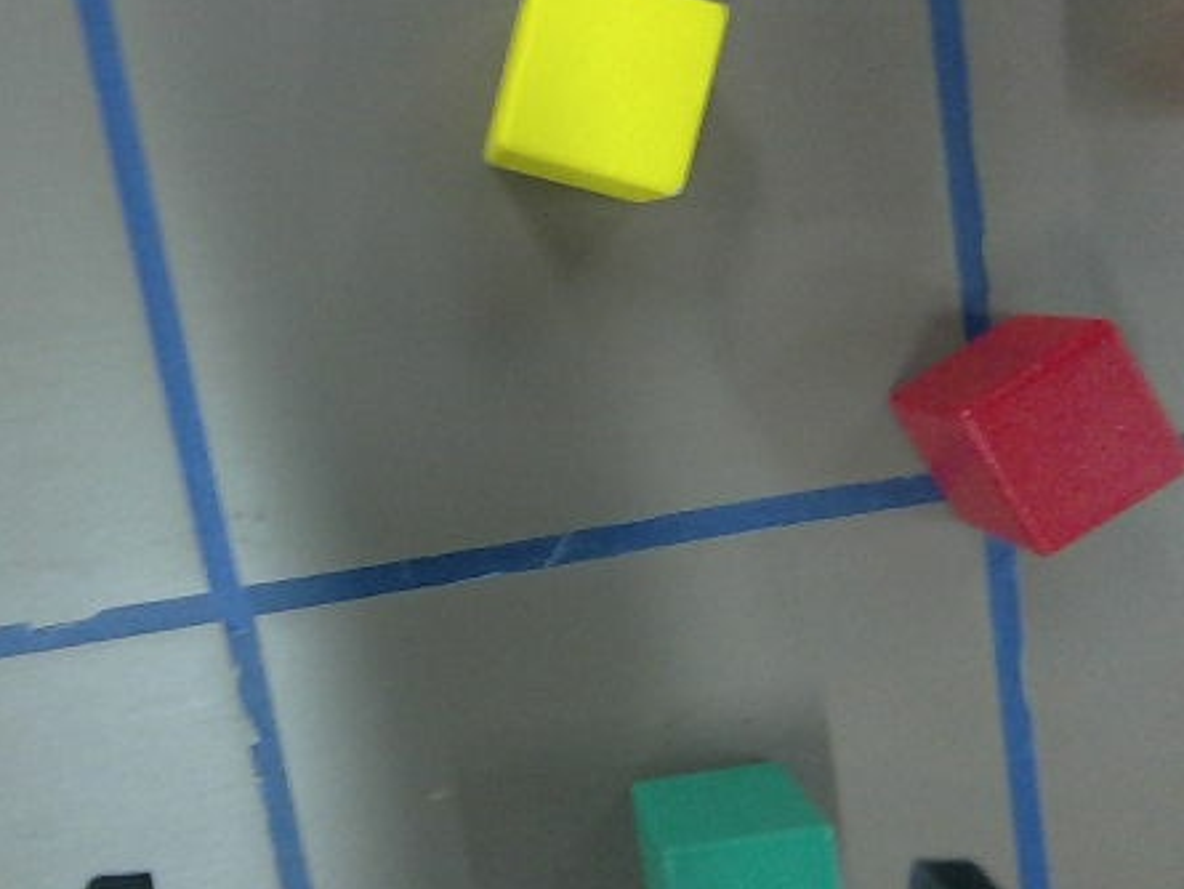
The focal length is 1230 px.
Query: A gripper sweeps horizontally across the image from the right edge to the left edge. Which does it pass first, the green block seen at [735, 847] or the red block seen at [1044, 432]?
Result: the red block
Query: Which way should the wrist shift in the image, right or left, to go from hovering above the red block seen at [1044, 432] to hovering above the green block seen at [735, 847]?
Result: left
